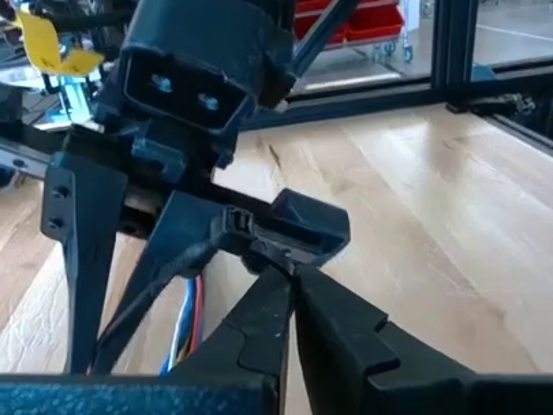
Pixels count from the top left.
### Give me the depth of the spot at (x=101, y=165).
16.0cm

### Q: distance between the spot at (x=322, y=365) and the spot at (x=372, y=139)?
40.0cm

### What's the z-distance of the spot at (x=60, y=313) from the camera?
25.8cm

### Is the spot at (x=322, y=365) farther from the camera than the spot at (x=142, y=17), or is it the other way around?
the spot at (x=142, y=17)

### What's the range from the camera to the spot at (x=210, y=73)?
14.9cm

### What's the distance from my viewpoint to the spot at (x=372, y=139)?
45.8cm

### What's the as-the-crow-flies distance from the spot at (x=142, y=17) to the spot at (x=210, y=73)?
3.0cm

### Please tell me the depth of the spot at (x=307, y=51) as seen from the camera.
49.3cm

